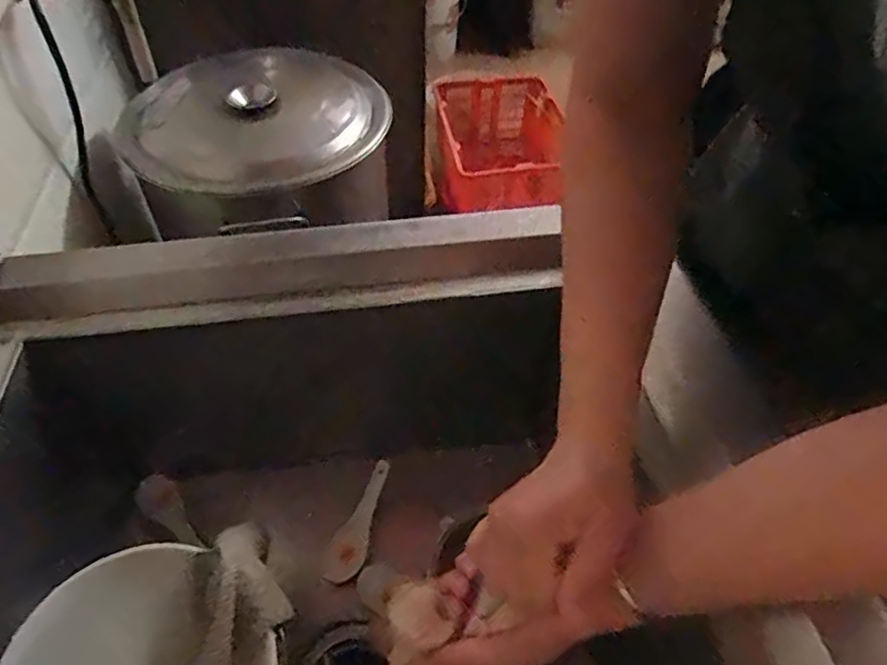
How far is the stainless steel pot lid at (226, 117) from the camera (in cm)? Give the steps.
Edges: (119, 140), (392, 108)
Real size across the view ≈ 36.6 cm
Apparent size = sqrt((392 - 119)^2 + (140 - 108)^2) = 275 px
Focal length ≈ 610 px
Depth = focal length * real size / apparent size = 610 * 36.6 / 275 = 81.2 cm
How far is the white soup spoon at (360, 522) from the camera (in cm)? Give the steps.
Edges: (390, 464), (326, 581)
Real size across the view ≈ 13.4 cm
Apparent size = sqrt((390 - 326)^2 + (581 - 464)^2) = 133 px
Depth = focal length * real size / apparent size = 610 * 13.4 / 133 = 61.5 cm
